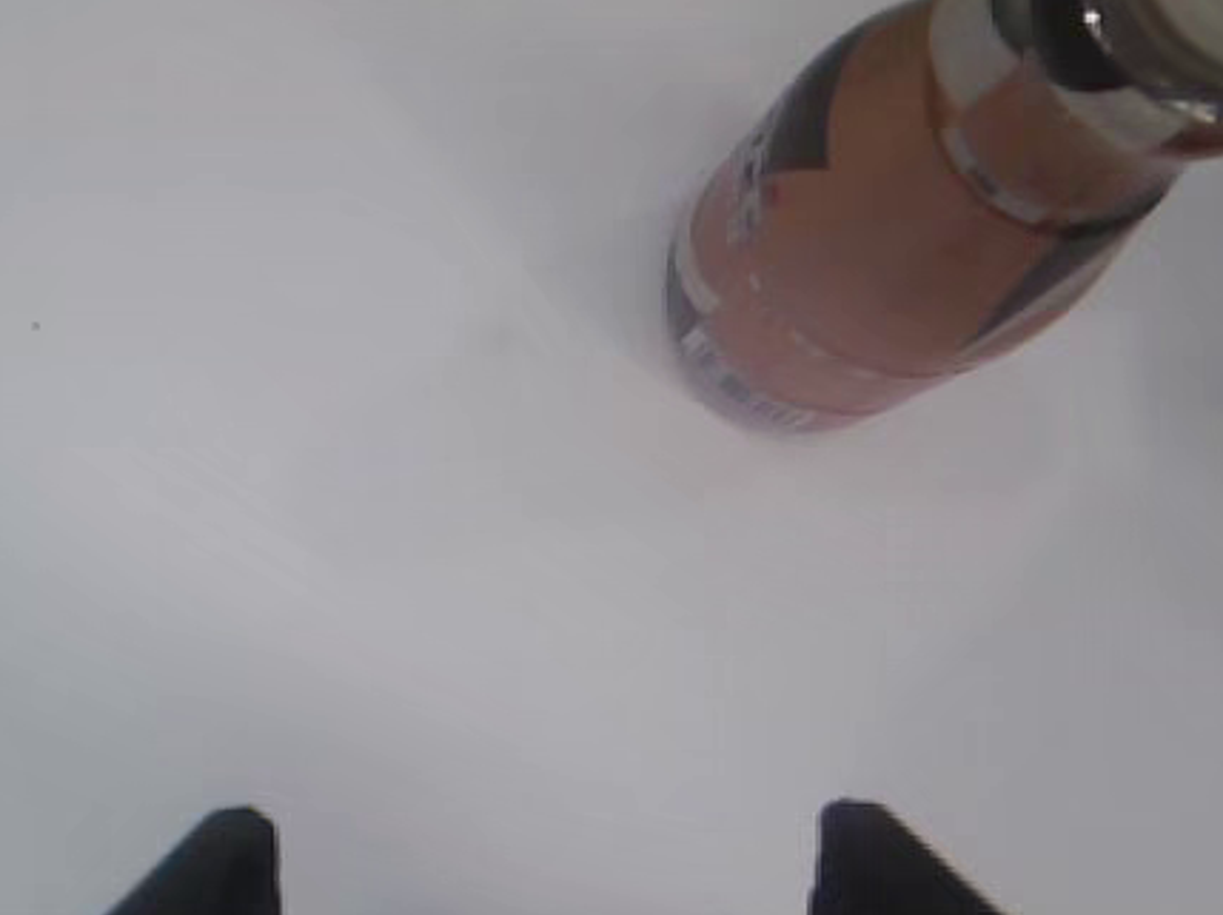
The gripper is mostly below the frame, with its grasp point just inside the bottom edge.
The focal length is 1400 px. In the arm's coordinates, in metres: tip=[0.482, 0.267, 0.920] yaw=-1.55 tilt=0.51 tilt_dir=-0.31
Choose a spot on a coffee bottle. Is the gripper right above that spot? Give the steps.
Coffee bottle: at (950, 186)
Going straight down, the gripper lands at: (400, 788)
Error right in the image ≈ 0.063 m
Error up in the image ≈ 0.085 m
Image right, in the arm's axes = (cos(yaw), sin(yaw)) = (cos(-1.55), sin(-1.55)) = (0.021, -1.000)
Image up, in the arm's axes = (-sin(yaw), cos(yaw)) = (1.000, 0.021)
Move = error right · image right + error up · image up = 0.063 · (0.021, -1.000) + 0.085 · (1.000, 0.021) = (0.086, -0.061) m
Goal = tip + move = (0.482, 0.267) + (0.086, -0.061) = (0.568, 0.206) m
Length of the move = √(0.086² + (-0.061)²) = 0.105 m
Lined up (within 0.02 m)? 0.105 ≥ 0.02, so no
